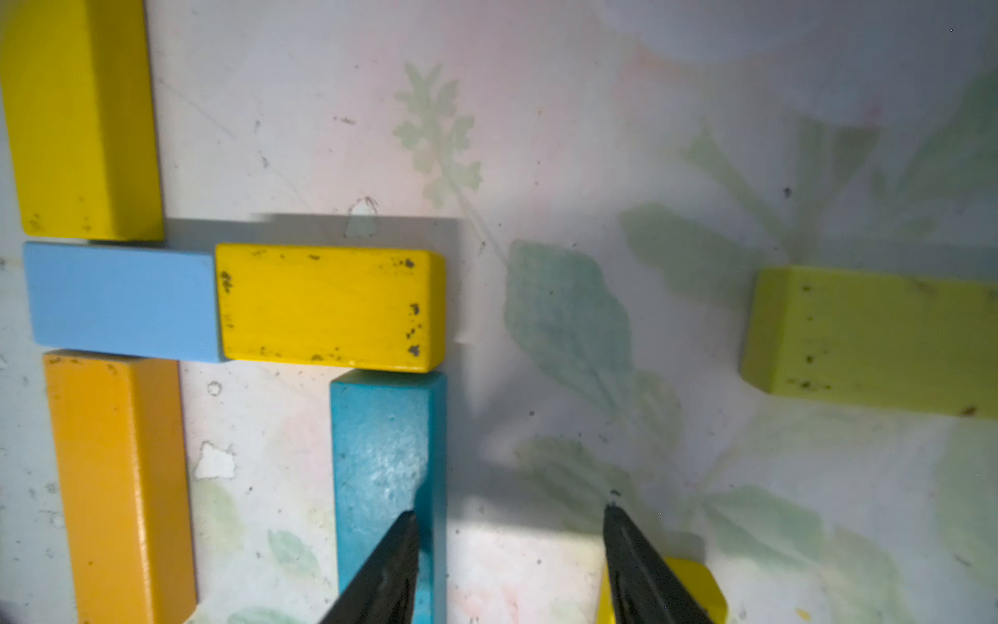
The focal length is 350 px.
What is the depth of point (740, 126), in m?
0.088
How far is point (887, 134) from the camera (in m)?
0.085
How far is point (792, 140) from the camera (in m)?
0.088
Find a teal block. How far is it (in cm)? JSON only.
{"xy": [390, 408], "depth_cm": 9.4}
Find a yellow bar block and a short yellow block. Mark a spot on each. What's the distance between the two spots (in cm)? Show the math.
Yellow bar block: pixel (854, 336), depth ≈ 8.0 cm
Short yellow block: pixel (691, 573), depth ≈ 10.0 cm
Offset in the image plane ≈ 6.9 cm
Depth offset = 10.0 − 8.0 = 2.0 cm
Straight-line distance = √(offset in the image plane² + depth offset²) = √(6.9² + 2.0²) = 7.2 cm
